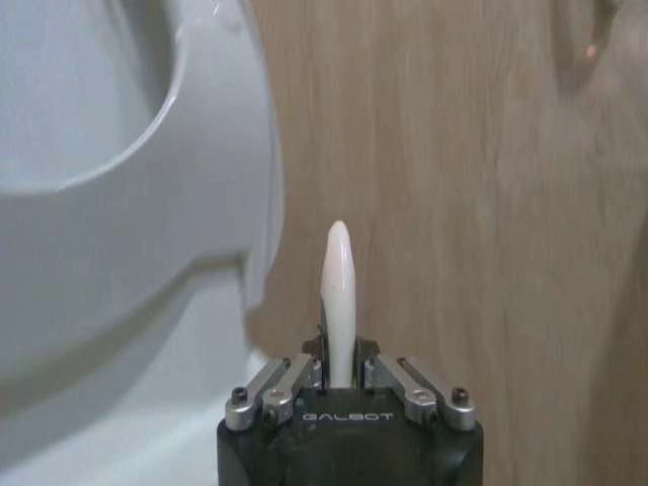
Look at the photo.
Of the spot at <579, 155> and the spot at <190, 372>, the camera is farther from the spot at <579, 155>.
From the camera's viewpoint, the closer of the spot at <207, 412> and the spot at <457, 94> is the spot at <207, 412>.
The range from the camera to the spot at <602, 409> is 391 millimetres.
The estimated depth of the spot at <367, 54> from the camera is 489 millimetres.
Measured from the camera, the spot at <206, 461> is 205 millimetres away.
